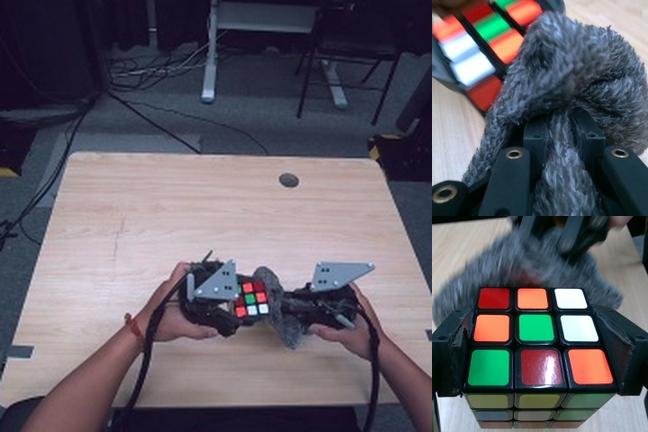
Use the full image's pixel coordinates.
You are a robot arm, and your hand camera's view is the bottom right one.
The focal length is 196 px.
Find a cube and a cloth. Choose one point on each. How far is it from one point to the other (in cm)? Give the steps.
Cube: pixel (536, 338), depth ≈ 8.9 cm
Cloth: pixel (527, 266), depth ≈ 11.9 cm
Offset across the image ≈ 4.2 cm
Depth offset = 11.9 − 8.9 = 3.0 cm
Total distance = √(offset across the image² + depth offset²) = √(4.2² + 3.0²) = 5.2 cm
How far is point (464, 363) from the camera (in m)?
0.080
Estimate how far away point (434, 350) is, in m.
0.070
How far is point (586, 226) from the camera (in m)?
0.122
